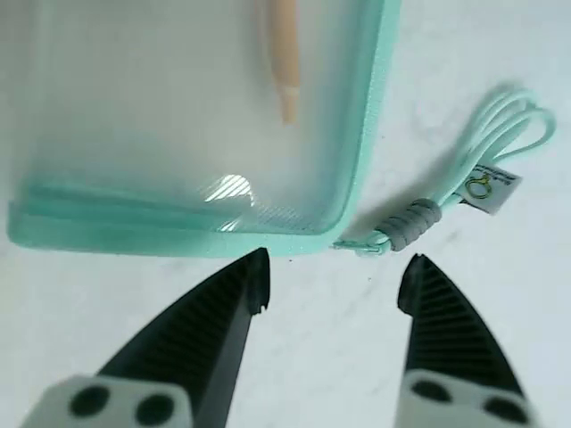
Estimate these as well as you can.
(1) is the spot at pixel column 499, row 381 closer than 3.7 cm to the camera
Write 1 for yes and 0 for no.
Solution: 0
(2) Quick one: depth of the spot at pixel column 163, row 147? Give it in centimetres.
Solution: 16 cm
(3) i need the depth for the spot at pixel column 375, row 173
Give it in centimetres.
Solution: 22 cm
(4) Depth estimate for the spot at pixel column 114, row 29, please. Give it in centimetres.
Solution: 14 cm
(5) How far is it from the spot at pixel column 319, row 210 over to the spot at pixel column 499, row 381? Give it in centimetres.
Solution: 13 cm
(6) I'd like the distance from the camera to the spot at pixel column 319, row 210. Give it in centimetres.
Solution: 20 cm
